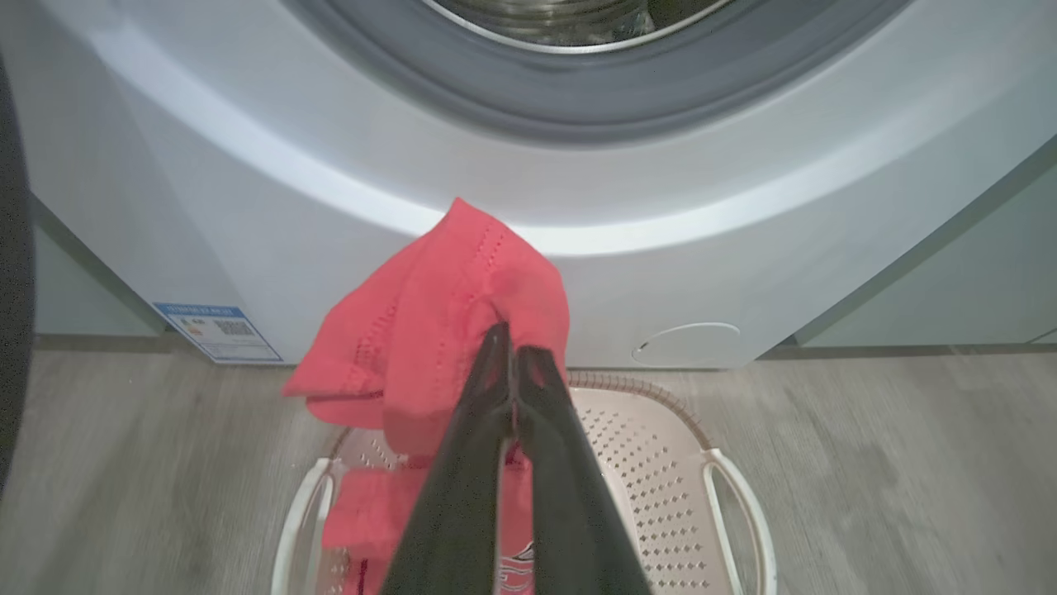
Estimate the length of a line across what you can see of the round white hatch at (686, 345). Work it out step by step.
Physical size ≈ 11.3 cm
Edge pixels: (637, 347), (738, 343)
Size in the image = √((738 - 637)² + (347 - 343)²) = 101 px
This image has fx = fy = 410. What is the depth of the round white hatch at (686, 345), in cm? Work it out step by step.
Depth = focal length × physical size / size in the image = 410 × 11.3 / 101 = 45.9 cm
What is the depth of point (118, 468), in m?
0.40
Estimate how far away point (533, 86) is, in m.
0.22
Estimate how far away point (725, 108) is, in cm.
22.2
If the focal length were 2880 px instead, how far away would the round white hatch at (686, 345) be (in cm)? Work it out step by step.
Depth = focal length × physical size / size in the image = 2880 × 11.3 / 101 = 322.2 cm
